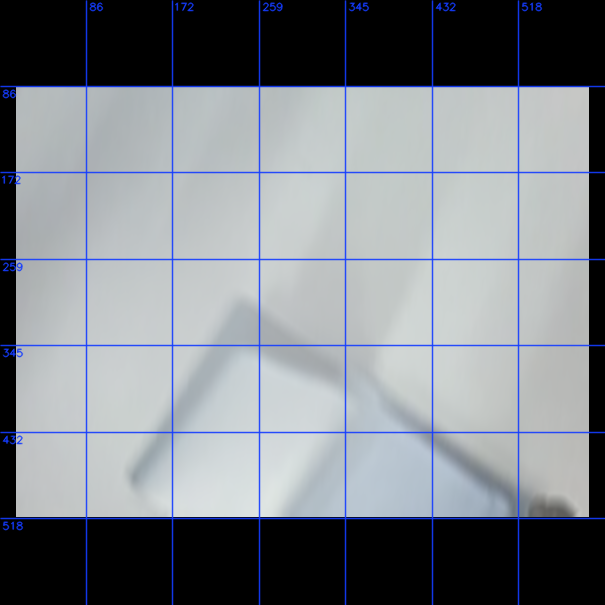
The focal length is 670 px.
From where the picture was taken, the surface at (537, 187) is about 24.1 centimeters away.
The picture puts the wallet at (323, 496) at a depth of 25.4 centimeters.
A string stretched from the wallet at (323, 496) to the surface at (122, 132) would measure 24.8 centimeters.
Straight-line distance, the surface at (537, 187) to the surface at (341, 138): 9.5 centimeters.
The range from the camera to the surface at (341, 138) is 29.5 centimeters.
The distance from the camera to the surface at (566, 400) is 22.0 centimeters.
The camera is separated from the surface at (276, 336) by 28.7 centimeters.
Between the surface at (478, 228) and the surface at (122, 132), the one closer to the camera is the surface at (478, 228).
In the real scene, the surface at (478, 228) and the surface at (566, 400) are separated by 7.4 centimeters, point to point.
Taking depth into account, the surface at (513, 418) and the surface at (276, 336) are 10.7 centimeters apart.
